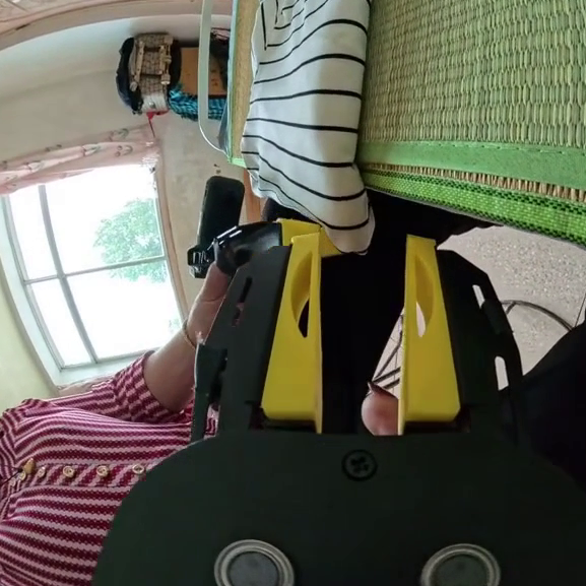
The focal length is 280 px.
### For point (x=575, y=78) and point (x=173, y=202), whose distance to the camera is larger? Tell me briefly.
Probably point (x=173, y=202).

### Range to point (x=139, y=264)? (Unit: m) Answer in a sentence.
I'd say 2.62 m.

### For the log: distance between point (x=152, y=285) and point (x=173, y=202)? (Unit: m) Answer in a sentence.
That's roughly 0.91 m.

### What's the camera depth reading for point (x=114, y=191)? (Unit: m) Tell me briefly.
2.20 m or so.

### Is point (x=152, y=285) farther from the camera than point (x=157, y=212), or is it the other way around? Tell me briefly.
Probably point (x=152, y=285).

### What is the distance between the camera and point (x=492, y=204)? (Unit: m) Tell me briefly.
Maybe 0.09 m.

